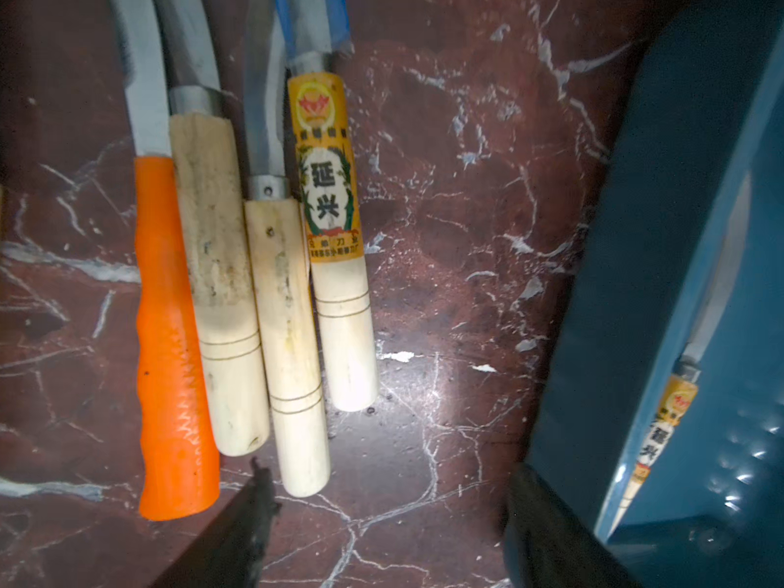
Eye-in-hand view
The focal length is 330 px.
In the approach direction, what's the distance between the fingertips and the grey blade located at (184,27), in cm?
Approximately 7.9 centimeters.
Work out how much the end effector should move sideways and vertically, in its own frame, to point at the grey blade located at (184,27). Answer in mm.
Go 72 millimeters to the left and 114 millimeters up.
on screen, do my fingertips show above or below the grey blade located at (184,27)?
The fingertips appear below the grey blade located at (184,27) in the shot.
